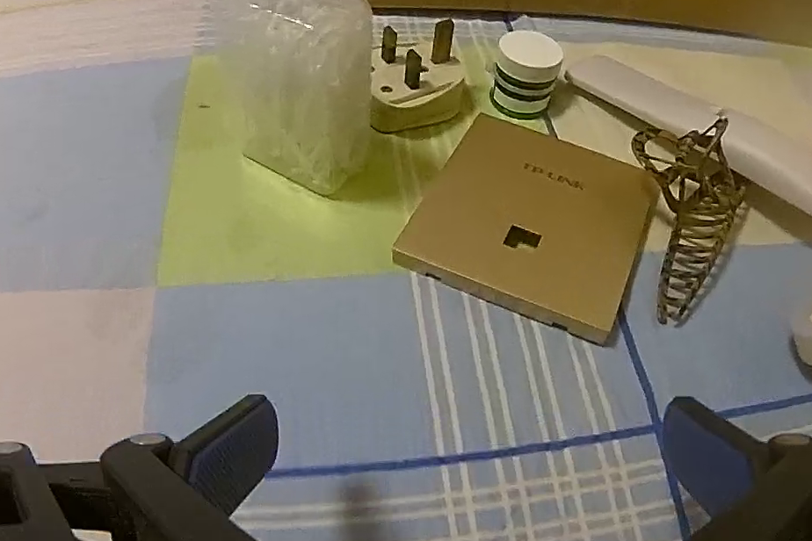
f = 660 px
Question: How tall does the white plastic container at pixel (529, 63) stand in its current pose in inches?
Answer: 1.0 in

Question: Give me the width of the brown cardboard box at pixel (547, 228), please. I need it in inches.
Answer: 3.3 in

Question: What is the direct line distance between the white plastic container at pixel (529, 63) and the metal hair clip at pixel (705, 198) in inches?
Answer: 3.9 in

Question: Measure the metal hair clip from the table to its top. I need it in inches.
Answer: 1.4 in

